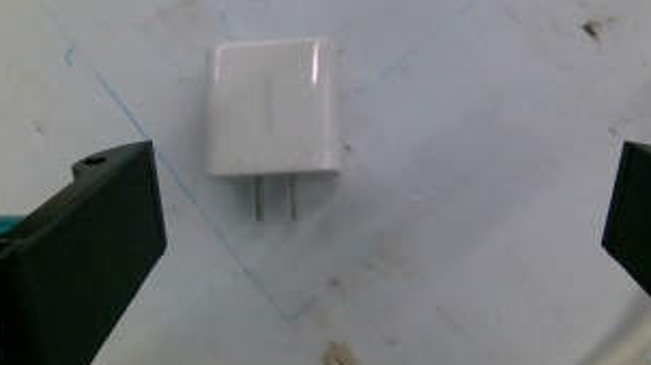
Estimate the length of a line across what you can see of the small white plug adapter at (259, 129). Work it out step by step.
True size ≈ 4.4 cm
Edges: (209, 132), (338, 126)
Apparent size = √((338 − 209)² + (132 − 126)²) = 129 px
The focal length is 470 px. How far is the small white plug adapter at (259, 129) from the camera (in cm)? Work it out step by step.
Distance from the camera = focal length × true size / apparent size = 470 × 4.4 / 129 = 16.0 cm
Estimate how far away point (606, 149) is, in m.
0.18
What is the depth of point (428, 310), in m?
0.17
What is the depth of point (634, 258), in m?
0.09
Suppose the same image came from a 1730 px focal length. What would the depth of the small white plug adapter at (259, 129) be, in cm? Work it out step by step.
Distance from the camera = focal length × true size / apparent size = 1730 × 4.4 / 129 = 59.0 cm
